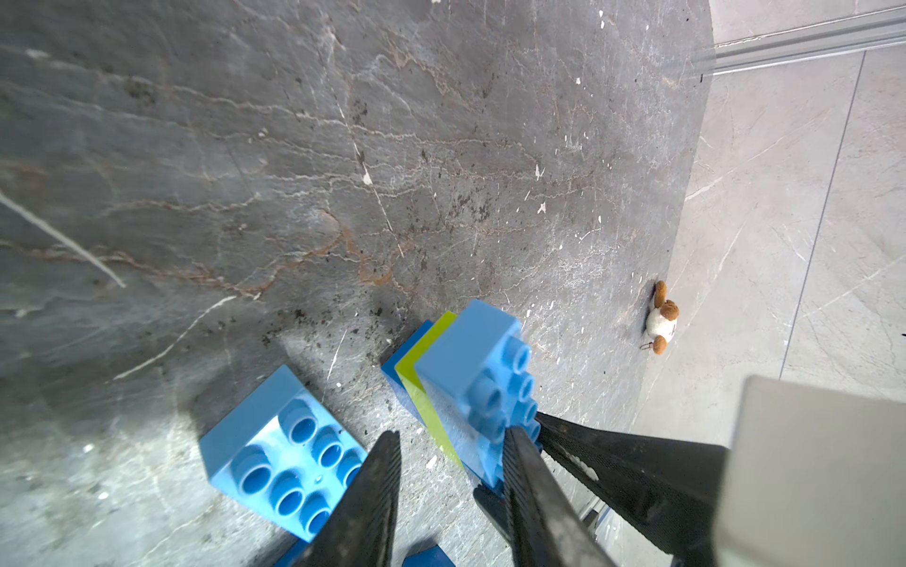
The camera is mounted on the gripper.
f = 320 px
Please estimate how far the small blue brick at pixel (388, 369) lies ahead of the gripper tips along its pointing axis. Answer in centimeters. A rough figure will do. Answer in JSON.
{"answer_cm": 5}
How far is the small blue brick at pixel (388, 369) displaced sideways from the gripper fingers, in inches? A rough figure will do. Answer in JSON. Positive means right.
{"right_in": -1}
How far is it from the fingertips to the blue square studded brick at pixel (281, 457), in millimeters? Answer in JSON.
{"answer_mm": 55}
